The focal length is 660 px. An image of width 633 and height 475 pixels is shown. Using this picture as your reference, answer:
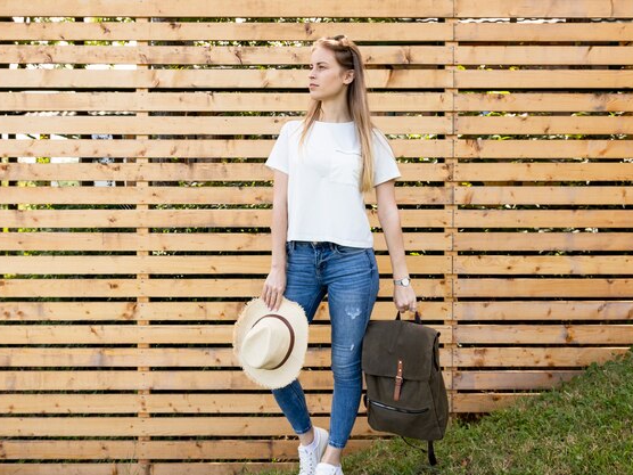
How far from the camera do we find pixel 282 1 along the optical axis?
421 centimetres

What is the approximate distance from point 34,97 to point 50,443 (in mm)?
2243

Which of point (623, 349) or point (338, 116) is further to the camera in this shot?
point (623, 349)

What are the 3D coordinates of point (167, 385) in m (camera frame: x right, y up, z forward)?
(-0.96, -0.96, 4.28)

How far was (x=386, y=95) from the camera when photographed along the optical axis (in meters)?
4.24

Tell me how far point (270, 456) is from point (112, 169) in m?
2.13

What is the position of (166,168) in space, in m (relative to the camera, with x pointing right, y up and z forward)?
(-0.96, 0.44, 4.22)

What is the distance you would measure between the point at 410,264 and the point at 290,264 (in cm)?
132

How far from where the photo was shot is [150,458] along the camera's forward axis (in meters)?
4.29

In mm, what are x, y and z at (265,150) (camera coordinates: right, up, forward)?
(-324, 552, 4219)

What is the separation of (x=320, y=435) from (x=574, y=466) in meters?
1.29

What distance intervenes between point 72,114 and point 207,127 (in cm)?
93

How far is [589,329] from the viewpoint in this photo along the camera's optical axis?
438 centimetres

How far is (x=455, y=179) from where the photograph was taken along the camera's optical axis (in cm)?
429

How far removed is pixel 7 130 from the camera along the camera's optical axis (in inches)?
165

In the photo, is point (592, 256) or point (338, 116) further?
point (592, 256)

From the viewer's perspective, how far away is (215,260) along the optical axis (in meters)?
4.24

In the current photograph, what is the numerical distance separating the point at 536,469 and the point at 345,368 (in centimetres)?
114

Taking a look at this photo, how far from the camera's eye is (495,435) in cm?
397

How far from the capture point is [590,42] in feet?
14.8
